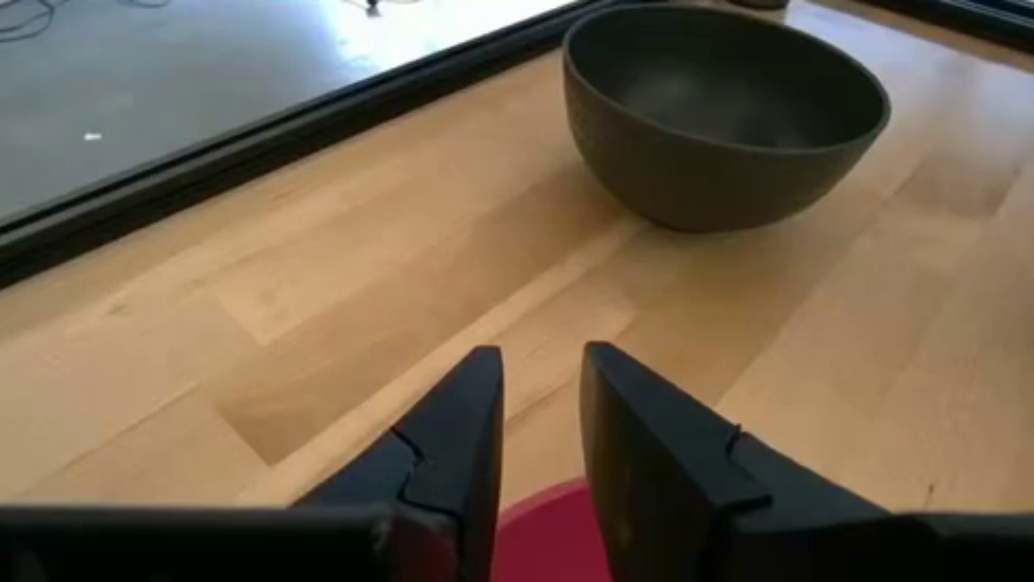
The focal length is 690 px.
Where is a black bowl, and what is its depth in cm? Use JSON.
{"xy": [728, 113], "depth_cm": 38.8}
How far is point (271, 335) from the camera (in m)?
0.28
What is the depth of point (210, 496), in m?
0.22
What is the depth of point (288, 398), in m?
0.25
